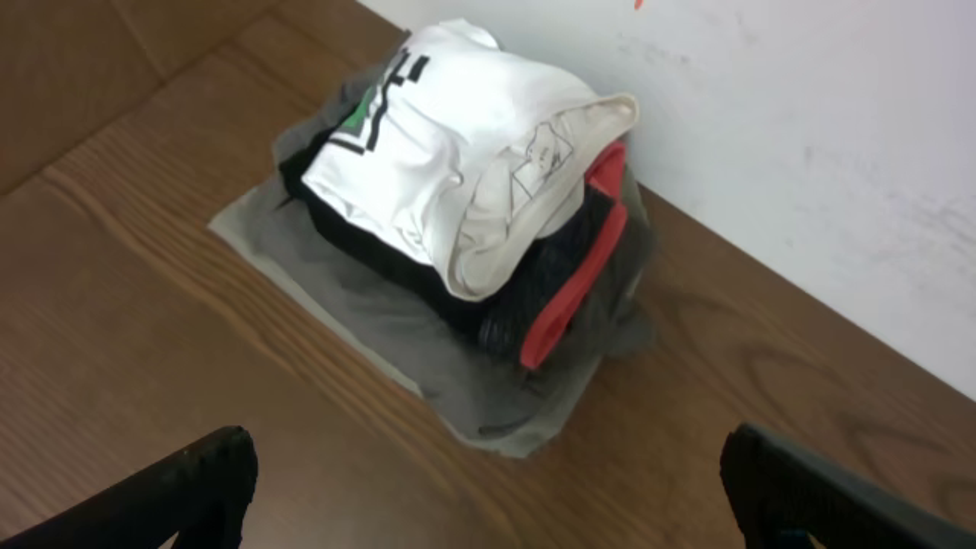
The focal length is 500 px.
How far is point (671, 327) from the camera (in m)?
0.47
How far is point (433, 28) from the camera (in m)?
0.40
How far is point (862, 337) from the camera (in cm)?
49.2
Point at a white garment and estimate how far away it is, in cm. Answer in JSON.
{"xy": [449, 168], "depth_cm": 35.8}
